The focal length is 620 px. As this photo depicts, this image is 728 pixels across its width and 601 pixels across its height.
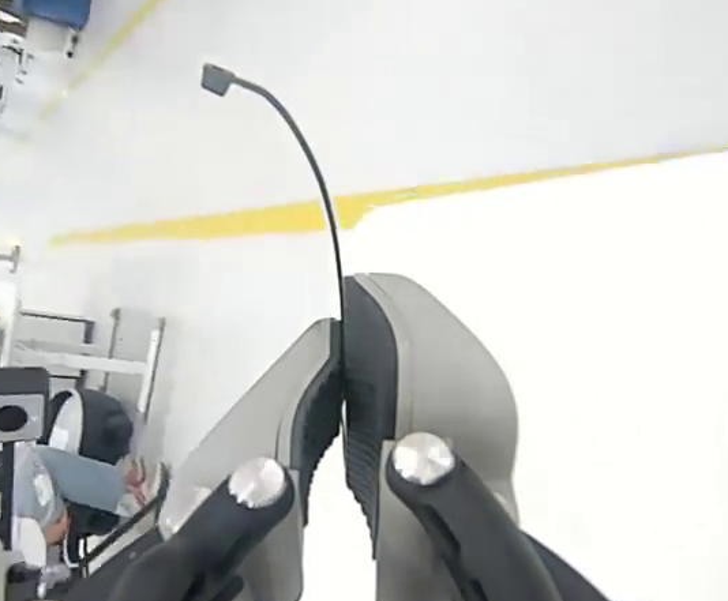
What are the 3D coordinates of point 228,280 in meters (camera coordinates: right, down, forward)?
(-0.515, -0.071, 2.264)

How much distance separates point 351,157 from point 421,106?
0.950 feet

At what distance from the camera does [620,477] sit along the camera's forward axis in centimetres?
35.1

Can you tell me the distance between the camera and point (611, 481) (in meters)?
0.356

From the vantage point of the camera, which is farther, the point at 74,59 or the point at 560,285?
the point at 74,59

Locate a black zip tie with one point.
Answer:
[310, 151]

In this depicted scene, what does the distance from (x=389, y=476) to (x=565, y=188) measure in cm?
38.2

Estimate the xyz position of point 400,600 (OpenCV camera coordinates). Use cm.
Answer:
(0.5, 4.2, 8.4)

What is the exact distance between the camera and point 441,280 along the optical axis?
19.48 inches

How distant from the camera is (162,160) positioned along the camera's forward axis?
3077mm

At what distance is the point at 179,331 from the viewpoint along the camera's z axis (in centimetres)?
253.6

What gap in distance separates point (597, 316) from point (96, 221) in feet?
12.969

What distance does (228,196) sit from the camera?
93.88 inches

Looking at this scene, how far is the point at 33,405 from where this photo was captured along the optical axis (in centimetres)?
32.3

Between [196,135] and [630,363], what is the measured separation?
2.710 meters

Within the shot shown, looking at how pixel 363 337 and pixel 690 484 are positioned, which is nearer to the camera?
pixel 363 337

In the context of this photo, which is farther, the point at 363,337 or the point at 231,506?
the point at 363,337

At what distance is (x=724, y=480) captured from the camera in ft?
1.023
